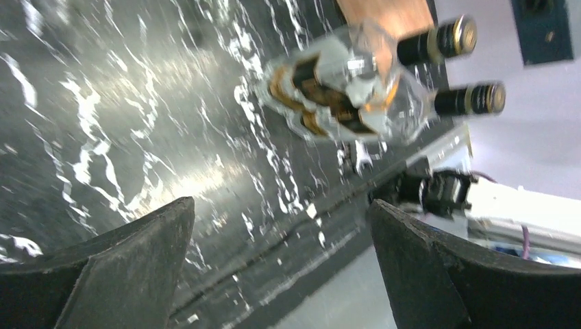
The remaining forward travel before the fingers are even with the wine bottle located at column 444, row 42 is 5.3in.
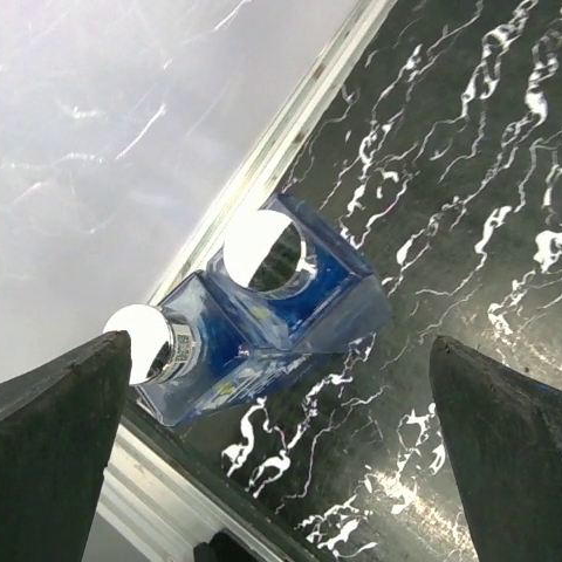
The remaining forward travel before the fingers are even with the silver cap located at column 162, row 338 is 1.3in.
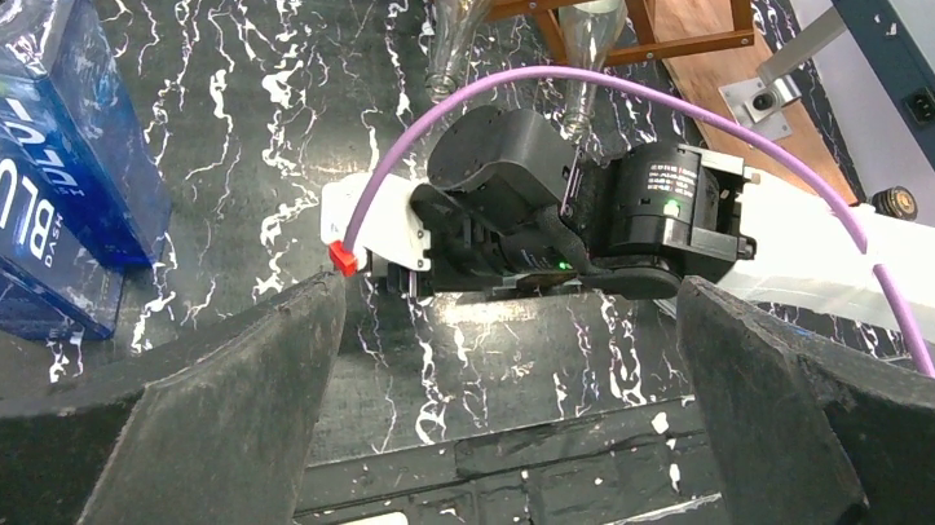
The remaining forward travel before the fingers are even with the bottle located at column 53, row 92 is 4.4in.
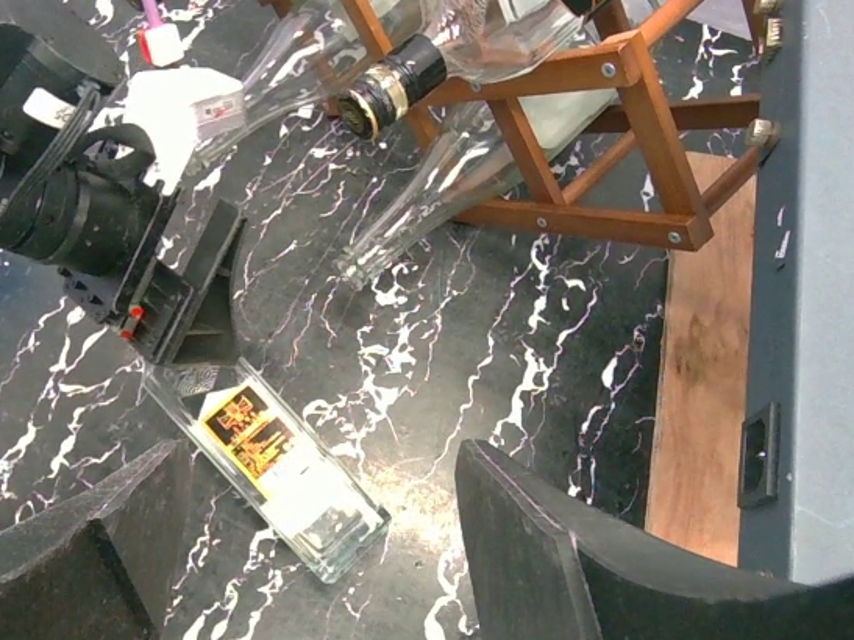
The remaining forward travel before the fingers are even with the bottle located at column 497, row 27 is 10.9in.
